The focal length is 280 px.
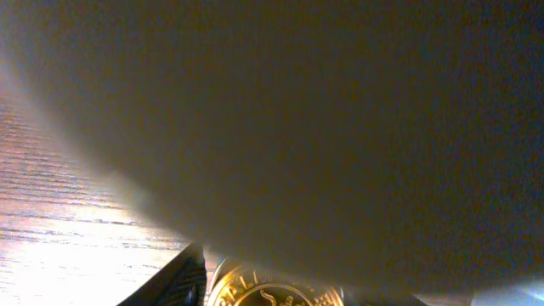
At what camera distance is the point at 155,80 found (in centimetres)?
11.3

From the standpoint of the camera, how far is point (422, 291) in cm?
12.4

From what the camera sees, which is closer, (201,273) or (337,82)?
(201,273)

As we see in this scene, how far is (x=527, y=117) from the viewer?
11.1 centimetres

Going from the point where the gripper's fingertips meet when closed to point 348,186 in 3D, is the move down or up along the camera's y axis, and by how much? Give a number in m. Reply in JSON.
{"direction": "up", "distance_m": 0.020}

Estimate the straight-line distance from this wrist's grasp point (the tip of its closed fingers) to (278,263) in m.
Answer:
0.032

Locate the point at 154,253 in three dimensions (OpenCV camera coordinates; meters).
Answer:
(-0.055, 0.046, 0.127)

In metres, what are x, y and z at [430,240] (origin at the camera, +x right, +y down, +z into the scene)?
(0.069, 0.038, 0.119)

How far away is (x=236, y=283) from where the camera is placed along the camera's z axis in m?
0.073

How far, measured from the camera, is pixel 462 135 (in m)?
0.112

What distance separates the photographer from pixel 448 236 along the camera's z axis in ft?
0.390

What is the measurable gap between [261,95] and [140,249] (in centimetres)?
9.0

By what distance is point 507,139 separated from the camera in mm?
112

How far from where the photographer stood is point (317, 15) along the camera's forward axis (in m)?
0.107

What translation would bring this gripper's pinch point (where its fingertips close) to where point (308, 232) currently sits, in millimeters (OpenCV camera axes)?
(17, 1, 25)

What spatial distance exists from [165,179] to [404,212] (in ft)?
0.341

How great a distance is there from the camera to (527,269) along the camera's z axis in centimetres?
12.0

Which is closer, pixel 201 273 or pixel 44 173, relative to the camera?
pixel 201 273

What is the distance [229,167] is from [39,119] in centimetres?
8.6

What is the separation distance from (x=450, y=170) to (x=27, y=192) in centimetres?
18.7

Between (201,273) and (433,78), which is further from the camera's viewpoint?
(433,78)

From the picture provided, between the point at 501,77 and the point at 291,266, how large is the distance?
0.116 metres

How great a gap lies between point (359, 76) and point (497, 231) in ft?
0.296

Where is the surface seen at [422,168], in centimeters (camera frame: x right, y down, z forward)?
(6.2, 0.6, 11.5)

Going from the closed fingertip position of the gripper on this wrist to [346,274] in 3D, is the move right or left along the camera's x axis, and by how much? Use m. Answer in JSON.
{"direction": "right", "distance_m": 0.022}
